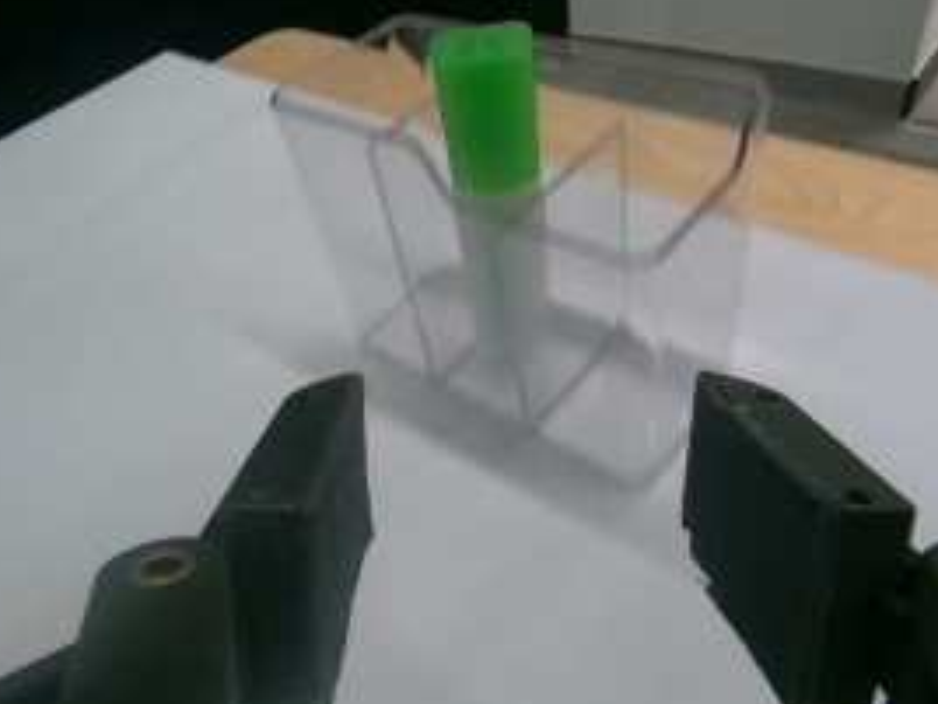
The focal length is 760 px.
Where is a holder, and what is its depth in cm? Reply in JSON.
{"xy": [614, 337], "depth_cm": 19.8}
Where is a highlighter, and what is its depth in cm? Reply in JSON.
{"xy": [481, 54], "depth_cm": 21.9}
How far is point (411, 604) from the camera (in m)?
0.216
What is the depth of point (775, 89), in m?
1.558
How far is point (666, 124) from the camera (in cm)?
21.7
